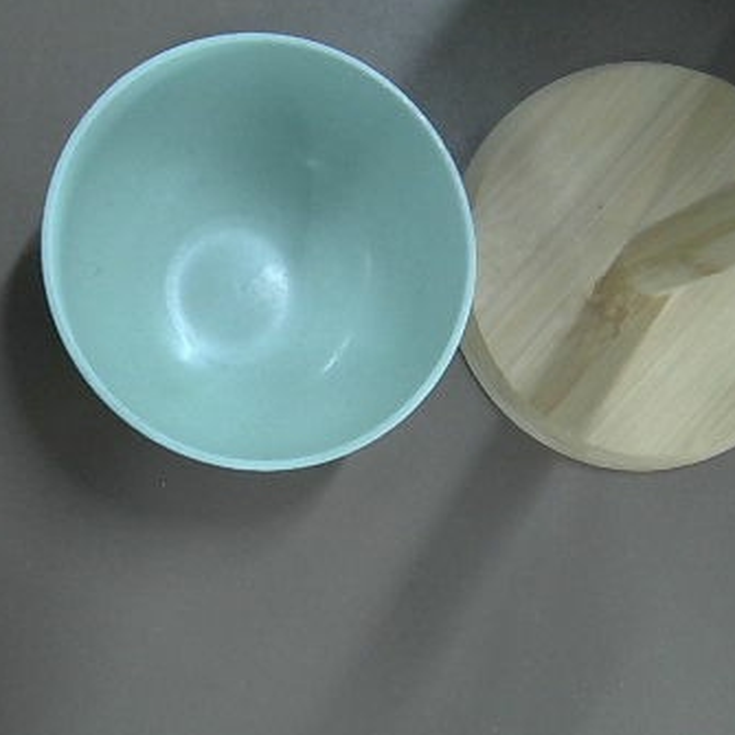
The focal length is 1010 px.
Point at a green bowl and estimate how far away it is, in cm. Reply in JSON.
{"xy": [259, 220], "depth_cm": 35.5}
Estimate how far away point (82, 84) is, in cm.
36.0
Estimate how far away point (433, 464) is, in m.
0.372
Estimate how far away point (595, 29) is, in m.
0.380
